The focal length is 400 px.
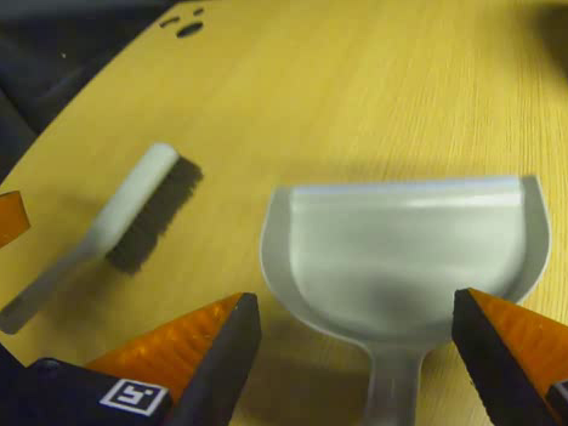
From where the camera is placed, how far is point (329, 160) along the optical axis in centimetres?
37.1

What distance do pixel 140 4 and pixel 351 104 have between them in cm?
62.2

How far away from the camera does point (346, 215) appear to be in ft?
1.027

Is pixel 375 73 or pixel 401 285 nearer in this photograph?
pixel 401 285

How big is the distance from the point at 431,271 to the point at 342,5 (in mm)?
494

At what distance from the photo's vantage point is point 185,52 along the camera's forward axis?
58.3 centimetres

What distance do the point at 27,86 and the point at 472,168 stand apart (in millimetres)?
989

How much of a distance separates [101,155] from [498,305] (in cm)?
50.7

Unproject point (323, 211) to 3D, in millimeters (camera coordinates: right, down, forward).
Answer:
(32, -1, 319)

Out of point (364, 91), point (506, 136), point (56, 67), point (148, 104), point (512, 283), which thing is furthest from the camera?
point (56, 67)

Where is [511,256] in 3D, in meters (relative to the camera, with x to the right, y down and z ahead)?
(0.165, 0.045, 0.253)

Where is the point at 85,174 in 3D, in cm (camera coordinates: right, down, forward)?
(-27.4, -4.5, 48.4)

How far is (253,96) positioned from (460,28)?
296mm

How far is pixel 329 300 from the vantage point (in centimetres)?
28.8

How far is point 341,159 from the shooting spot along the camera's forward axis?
1.205 ft

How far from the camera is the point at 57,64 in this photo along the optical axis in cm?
76.2

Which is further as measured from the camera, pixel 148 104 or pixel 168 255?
pixel 148 104

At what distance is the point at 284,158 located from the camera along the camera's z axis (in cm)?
39.1

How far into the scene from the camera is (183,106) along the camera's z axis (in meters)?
0.494

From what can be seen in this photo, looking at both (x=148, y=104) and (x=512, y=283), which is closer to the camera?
(x=512, y=283)

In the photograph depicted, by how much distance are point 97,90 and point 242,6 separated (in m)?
0.323

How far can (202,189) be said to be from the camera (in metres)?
0.400

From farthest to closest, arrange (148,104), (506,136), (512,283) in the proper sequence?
(148,104) → (506,136) → (512,283)
